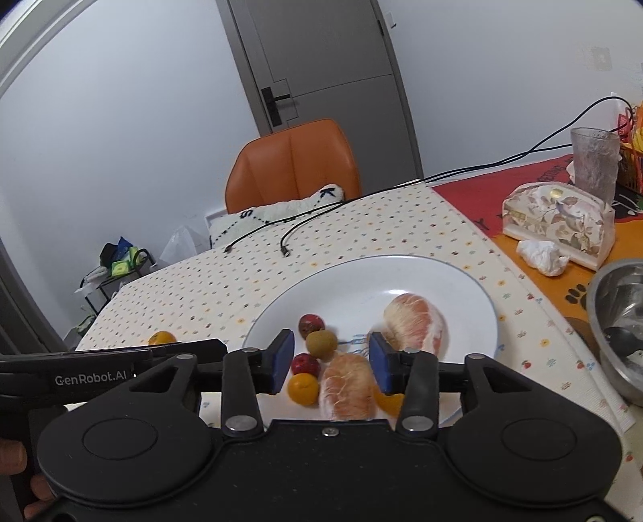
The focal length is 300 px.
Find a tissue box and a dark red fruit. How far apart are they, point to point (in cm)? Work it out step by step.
Tissue box: pixel (558, 216), depth ≈ 25.3 cm
Dark red fruit: pixel (311, 325), depth ≈ 26.4 cm
Difference across the image ≈ 28.4 cm
Depth difference = 26.4 - 25.3 = 1.1 cm
Straight-line distance = sqrt(difference across the image^2 + depth difference^2) = sqrt(28.4^2 + 1.1^2) = 28.4 cm
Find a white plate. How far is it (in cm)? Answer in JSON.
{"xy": [402, 263], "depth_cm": 29.1}
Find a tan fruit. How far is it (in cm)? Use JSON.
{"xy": [322, 343], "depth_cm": 24.4}
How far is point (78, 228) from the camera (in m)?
1.62
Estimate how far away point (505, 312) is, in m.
0.23
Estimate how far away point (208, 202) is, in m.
1.73
